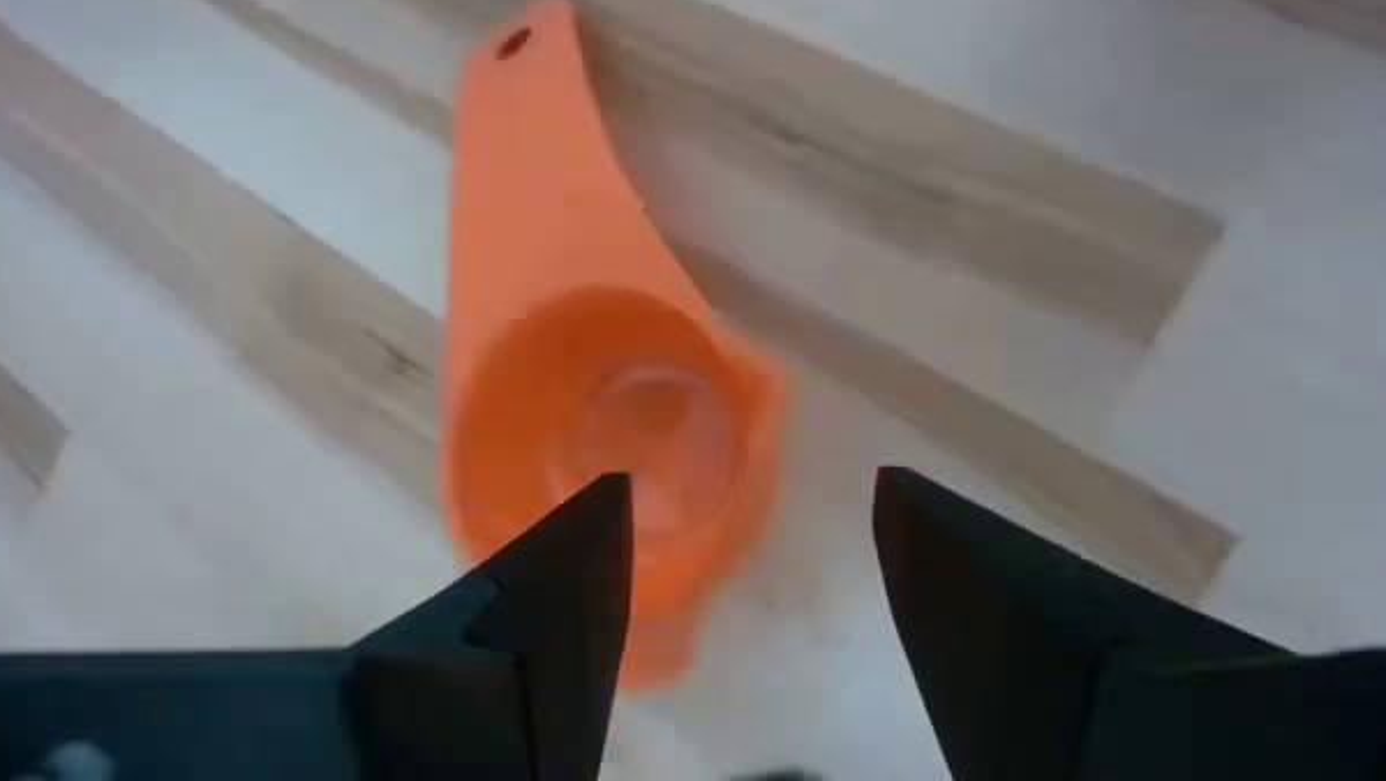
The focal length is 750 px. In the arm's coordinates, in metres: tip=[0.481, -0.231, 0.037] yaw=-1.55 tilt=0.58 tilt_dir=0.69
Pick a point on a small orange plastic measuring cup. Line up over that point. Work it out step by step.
Small orange plastic measuring cup: at (606, 380)
Going straight down, the gripper lands at: (808, 489)
Offset right in the picture ~ -0.039 m
Offset up in the picture ~ 0.022 m
Picture right, in the arm's axes = (cos(yaw), sin(yaw)) = (cos(-1.55), sin(-1.55)) = (0.021, -1.000)
Picture up, in the arm's axes = (-sin(yaw), cos(yaw)) = (1.000, 0.021)
Move = offset right * picture right + offset up * picture up = -0.039 * (0.021, -1.000) + 0.022 * (1.000, 0.021) = (0.021, 0.039) m
Target = tip + move = (0.481, -0.231) + (0.021, 0.039) = (0.502, -0.192) m
Length of the move = sqrt(0.021**2 + 0.039**2) = 0.044 m
Lined up before the move (within 0.02 m)? 0.044 >= 0.02, so no
